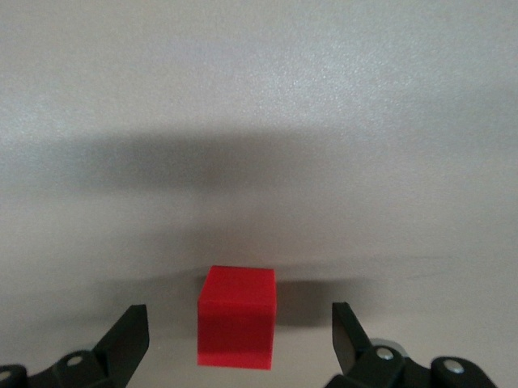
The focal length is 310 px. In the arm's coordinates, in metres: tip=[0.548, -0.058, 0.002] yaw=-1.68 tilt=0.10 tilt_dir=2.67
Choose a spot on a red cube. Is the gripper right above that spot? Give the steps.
Red cube: at (235, 316)
Spot straight below the gripper: (240, 309)
Offset right in the picture ≈ 0.001 m
Offset up in the picture ≈ 0.013 m, after correcting for the viewing angle (in raw pixels, the point is below the landing spot)
Picture right, in the arm's axes = (cos(yaw), sin(yaw)) = (cos(-1.68), sin(-1.68)) = (-0.109, -0.994)
Picture up, in the arm's axes = (-sin(yaw), cos(yaw)) = (0.994, -0.109)
Move = offset right × picture right + offset up × picture up = 0.001 × (-0.109, -0.994) + 0.013 × (0.994, -0.109) = (0.013, -0.002) m
Goal = tip + move = (0.548, -0.058) + (0.013, -0.002) = (0.561, -0.060) m
Distance to move = √(0.013² + (-0.002)²) = 0.013 m
Lined up (within 0.02 m)? 0.013 < 0.02, so yes
